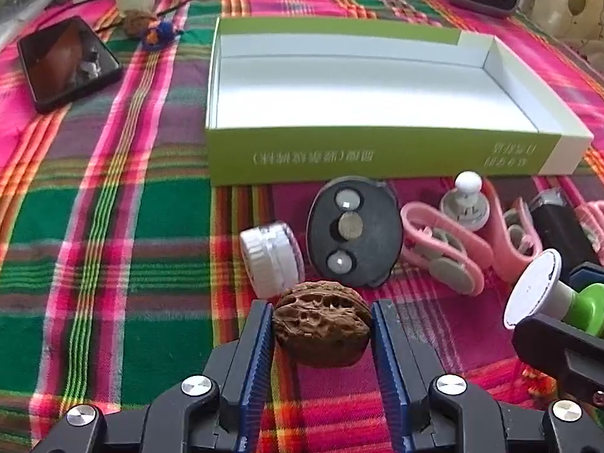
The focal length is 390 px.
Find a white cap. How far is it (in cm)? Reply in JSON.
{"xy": [272, 258], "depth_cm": 13.9}
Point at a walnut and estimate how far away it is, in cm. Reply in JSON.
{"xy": [322, 331], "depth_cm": 10.5}
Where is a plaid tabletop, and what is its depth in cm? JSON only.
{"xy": [69, 289], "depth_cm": 14.4}
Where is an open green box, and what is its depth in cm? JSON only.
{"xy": [385, 156], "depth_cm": 19.4}
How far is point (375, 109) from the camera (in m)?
0.253
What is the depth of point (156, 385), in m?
0.125
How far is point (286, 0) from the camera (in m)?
0.393
